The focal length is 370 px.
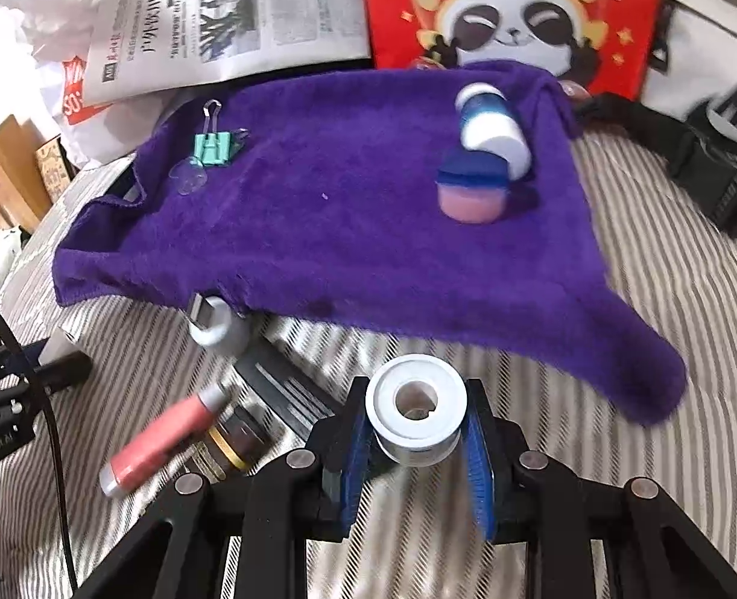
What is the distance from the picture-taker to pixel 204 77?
268 mm

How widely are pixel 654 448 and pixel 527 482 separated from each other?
92 millimetres

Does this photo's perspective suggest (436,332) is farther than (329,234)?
No

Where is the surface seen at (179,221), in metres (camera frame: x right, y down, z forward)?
(-0.138, -0.055, 0.240)

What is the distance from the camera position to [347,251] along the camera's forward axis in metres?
0.191

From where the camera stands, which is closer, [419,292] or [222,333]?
[419,292]

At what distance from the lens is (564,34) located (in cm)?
19.6

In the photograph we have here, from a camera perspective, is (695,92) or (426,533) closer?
(426,533)

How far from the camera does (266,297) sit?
0.153 m

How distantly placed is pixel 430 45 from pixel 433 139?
89 millimetres

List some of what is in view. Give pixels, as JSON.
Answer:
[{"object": "white tape roll", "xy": [414, 415]}]

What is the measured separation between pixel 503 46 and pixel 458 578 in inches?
12.70

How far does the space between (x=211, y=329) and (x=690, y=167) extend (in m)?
0.304

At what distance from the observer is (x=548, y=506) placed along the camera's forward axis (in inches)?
2.26

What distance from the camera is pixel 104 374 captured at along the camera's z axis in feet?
0.597

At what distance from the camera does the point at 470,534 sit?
11.0 cm

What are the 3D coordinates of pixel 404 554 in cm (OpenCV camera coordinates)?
(1.0, 9.2, 11.1)

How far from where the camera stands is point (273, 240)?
0.677 ft
